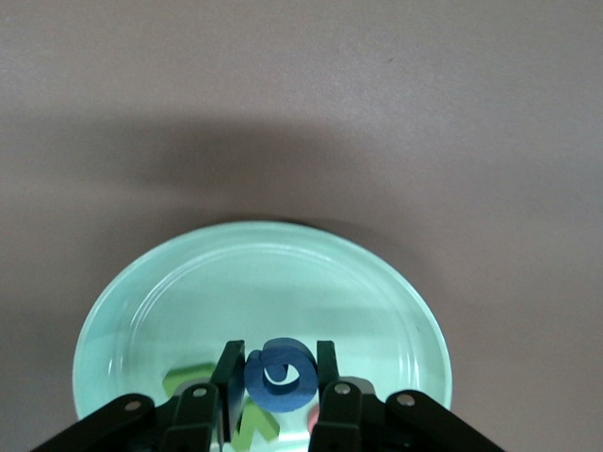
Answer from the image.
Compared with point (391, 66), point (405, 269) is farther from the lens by 0.03m.
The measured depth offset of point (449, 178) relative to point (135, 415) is 0.08m.
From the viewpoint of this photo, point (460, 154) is 0.18m away.
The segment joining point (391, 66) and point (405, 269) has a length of 0.10m.
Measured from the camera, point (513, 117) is 0.18m away.
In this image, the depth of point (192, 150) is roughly 0.18m.
